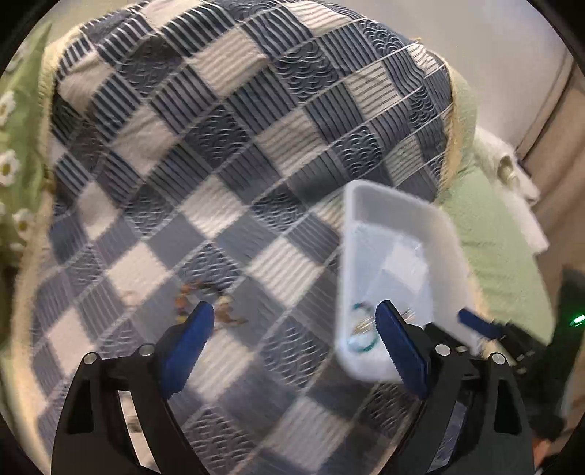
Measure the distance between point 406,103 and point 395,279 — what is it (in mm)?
283

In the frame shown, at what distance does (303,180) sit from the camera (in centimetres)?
32.5

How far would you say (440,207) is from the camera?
37.9cm

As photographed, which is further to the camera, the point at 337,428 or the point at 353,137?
the point at 353,137

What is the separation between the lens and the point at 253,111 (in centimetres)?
24.8

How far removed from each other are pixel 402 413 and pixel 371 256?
9.59 inches

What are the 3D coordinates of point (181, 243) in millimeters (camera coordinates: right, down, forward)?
(-153, 1, 288)

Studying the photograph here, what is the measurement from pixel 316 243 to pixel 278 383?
202mm

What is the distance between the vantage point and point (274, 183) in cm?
32.2

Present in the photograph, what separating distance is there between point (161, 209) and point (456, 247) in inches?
18.54

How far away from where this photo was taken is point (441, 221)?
334 mm

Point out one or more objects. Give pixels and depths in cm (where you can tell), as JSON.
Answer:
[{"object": "patchwork cloth", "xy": [227, 175], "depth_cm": 30.0}, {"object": "small green light", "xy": [578, 320]}]

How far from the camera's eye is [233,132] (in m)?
0.260

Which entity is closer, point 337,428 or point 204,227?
point 337,428

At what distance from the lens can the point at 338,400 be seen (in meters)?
0.211

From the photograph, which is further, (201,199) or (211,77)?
(201,199)

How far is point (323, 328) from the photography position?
263 millimetres

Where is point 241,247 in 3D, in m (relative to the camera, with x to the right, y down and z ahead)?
(-0.069, 0.007, 0.304)
